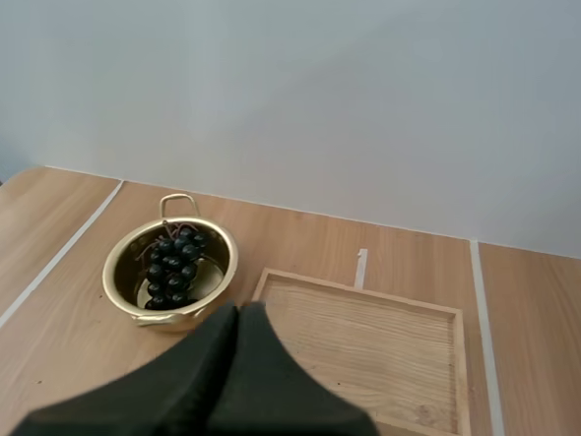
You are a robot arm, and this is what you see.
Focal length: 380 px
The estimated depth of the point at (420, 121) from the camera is 48.4 cm.
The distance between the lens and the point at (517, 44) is 39.9 cm.
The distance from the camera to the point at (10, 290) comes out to 53.0 cm.
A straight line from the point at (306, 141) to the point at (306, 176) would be 6.5 cm long.
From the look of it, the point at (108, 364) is 45.3 cm from the camera.
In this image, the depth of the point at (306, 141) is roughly 54.9 cm.
